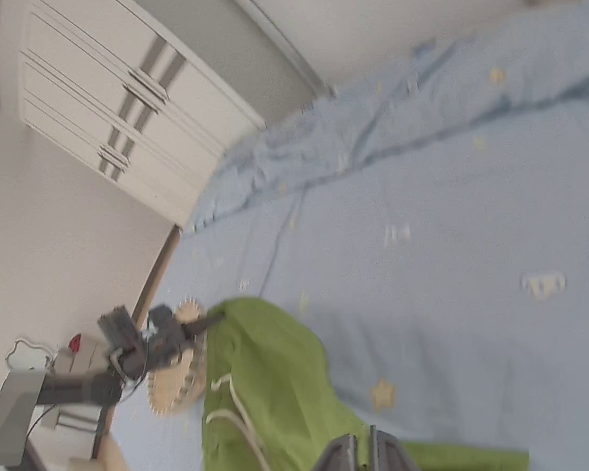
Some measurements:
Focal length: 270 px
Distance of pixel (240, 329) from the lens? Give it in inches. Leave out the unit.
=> 17.5
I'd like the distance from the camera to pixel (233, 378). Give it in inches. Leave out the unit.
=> 15.4
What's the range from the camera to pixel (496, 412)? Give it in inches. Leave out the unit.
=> 7.2
